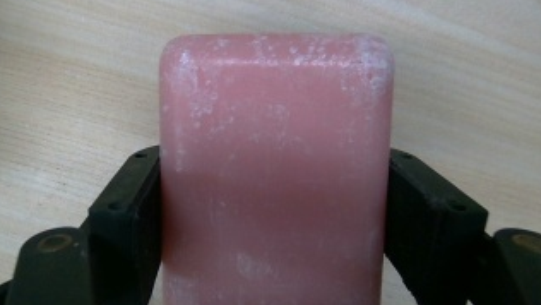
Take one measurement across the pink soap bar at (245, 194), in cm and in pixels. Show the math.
Physical span ≈ 4.9 cm
Endpoints: (163, 194), (384, 194)
Span in the image = 384 - 163 = 221 px
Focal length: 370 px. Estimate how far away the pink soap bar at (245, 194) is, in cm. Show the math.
Distance = focal length * physical span / span in the image = 370 * 4.9 / 221 = 8.2 cm
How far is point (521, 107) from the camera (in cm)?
12.6
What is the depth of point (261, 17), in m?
0.13
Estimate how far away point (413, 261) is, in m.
0.08
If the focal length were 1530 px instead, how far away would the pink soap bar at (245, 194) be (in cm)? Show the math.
Distance = focal length * physical span / span in the image = 1530 * 4.9 / 221 = 33.9 cm
